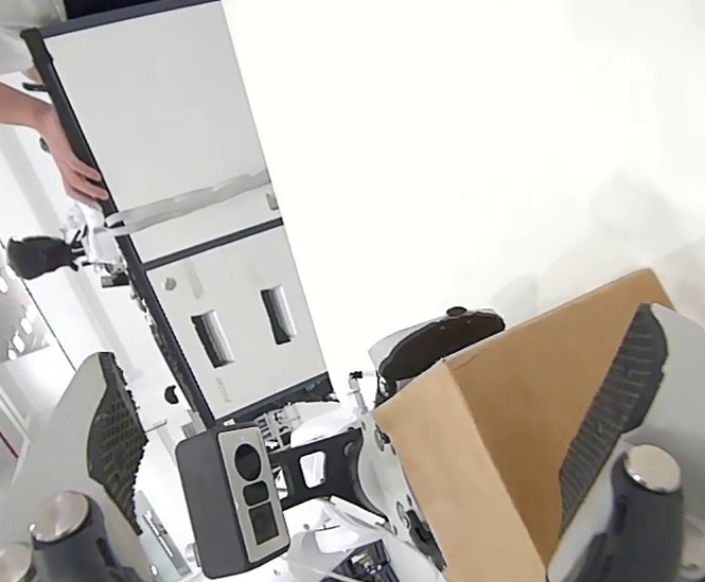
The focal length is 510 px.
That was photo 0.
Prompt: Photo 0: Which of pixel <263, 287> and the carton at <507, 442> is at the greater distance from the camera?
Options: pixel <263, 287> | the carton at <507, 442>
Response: pixel <263, 287>

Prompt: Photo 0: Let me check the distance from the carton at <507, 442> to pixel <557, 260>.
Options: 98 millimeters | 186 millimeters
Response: 98 millimeters

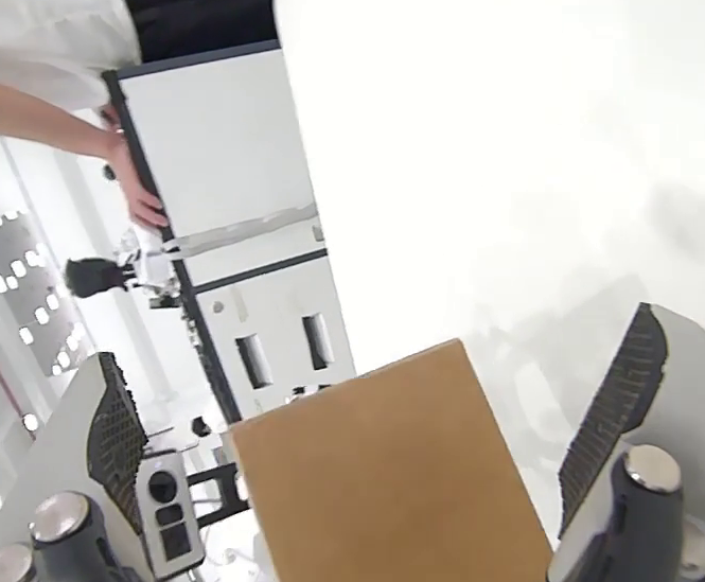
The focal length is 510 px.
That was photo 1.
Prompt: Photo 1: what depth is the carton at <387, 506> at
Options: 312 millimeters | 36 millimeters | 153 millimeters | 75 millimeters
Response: 153 millimeters

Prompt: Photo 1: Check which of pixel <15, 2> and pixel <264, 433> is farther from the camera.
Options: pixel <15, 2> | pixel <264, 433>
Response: pixel <15, 2>

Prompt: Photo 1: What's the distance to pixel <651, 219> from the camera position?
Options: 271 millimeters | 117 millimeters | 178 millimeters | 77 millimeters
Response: 178 millimeters

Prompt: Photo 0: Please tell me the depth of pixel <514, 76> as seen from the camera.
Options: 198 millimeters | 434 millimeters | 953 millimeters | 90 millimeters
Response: 198 millimeters

